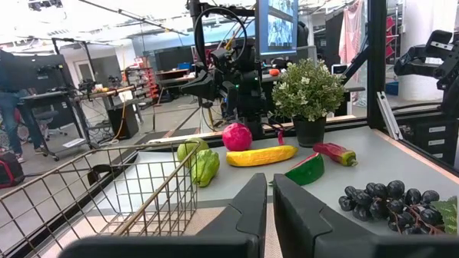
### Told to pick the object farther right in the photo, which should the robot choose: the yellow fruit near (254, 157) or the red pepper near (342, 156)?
the red pepper

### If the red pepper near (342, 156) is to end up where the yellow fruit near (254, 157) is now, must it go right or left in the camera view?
left

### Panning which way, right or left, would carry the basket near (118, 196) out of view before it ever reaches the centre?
right

